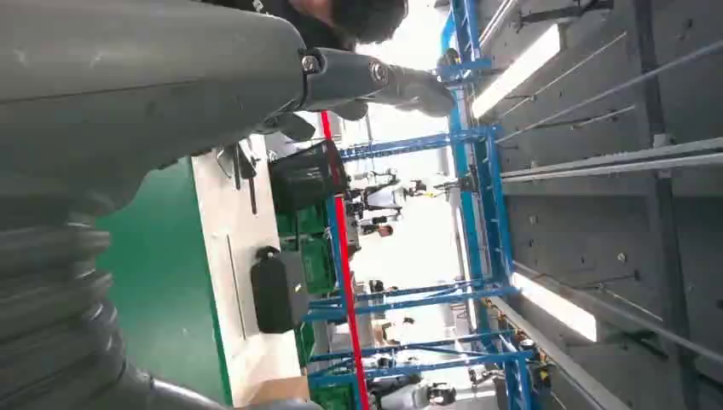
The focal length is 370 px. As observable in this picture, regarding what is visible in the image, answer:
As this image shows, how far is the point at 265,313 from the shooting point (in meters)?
0.98

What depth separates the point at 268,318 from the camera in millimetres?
980
